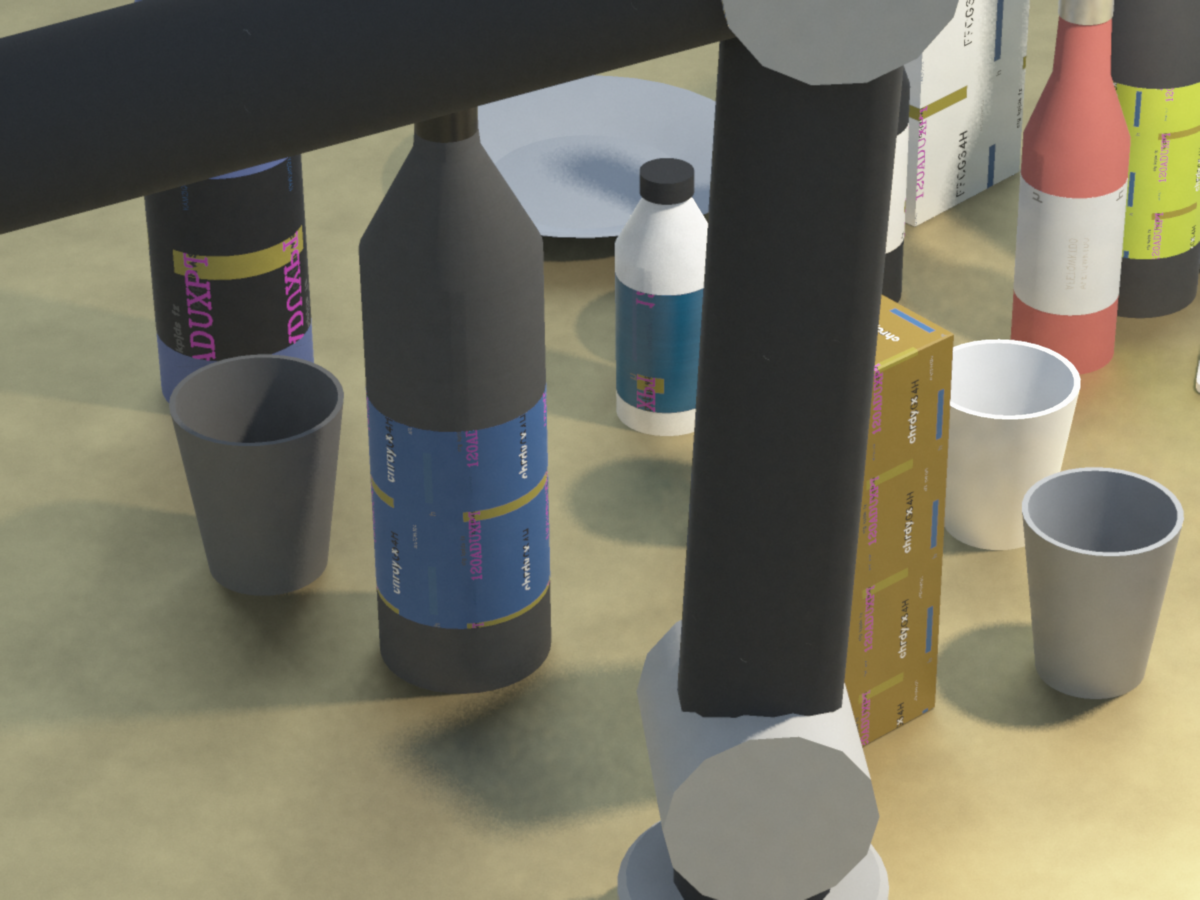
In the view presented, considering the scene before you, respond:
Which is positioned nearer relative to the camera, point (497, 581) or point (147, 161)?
point (147, 161)

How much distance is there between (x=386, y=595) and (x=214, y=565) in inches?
5.04

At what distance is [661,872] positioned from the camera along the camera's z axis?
1590 millimetres

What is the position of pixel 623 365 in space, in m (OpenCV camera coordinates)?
(0.013, -0.047, 1.959)

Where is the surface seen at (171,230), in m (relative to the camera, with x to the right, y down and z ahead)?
(-0.235, -0.120, 1.928)

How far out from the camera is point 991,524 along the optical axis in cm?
185.8

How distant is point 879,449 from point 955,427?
202mm

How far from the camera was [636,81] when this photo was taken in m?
2.29

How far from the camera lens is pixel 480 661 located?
1.76 m

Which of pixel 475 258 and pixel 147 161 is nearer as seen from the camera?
pixel 147 161

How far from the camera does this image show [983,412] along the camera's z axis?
74.47 inches

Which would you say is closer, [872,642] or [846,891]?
[846,891]

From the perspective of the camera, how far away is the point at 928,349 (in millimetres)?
1627

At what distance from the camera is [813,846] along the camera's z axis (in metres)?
1.52

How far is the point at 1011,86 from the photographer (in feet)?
7.17

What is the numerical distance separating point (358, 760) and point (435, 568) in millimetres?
101

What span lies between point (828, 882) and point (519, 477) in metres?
0.29
